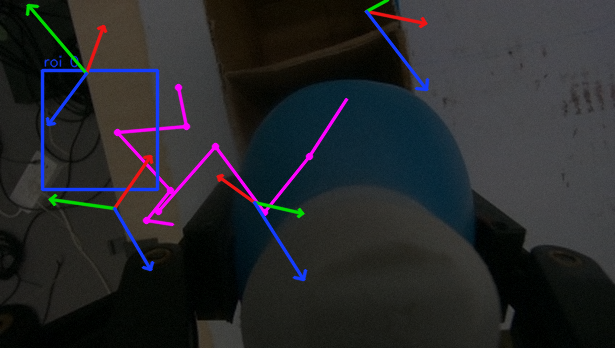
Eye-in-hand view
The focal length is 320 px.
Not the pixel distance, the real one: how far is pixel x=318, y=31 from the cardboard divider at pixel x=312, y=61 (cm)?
The real-world distance between pixel x=318, y=31 and the cardboard divider at pixel x=312, y=61 is approximately 16.8 cm.
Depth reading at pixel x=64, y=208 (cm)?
In camera coordinates, pixel x=64, y=208 has a depth of 112.8 cm.
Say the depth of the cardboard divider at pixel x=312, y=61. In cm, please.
From the viewpoint of this photo, the cardboard divider at pixel x=312, y=61 is 17.2 cm away.
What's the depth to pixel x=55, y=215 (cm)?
The estimated depth of pixel x=55, y=215 from the camera is 113.5 cm.
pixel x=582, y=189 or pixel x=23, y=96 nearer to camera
In the depth comparison of pixel x=582, y=189 and pixel x=23, y=96, the closer one is pixel x=582, y=189.
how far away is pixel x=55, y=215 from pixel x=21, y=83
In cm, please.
Taking depth into account, pixel x=21, y=83 and pixel x=55, y=215 are 46.4 cm apart.
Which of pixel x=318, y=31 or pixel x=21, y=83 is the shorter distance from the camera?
The nearer to the camera, of pixel x=318, y=31 and pixel x=21, y=83, is pixel x=318, y=31.
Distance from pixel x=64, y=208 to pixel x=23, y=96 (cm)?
Measured point to point, pixel x=23, y=96 and pixel x=64, y=208 are 39.9 cm apart.
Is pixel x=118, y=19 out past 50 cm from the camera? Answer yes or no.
no
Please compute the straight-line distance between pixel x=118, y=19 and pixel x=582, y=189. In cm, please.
Taking depth into account, pixel x=118, y=19 and pixel x=582, y=189 are 53.3 cm apart.
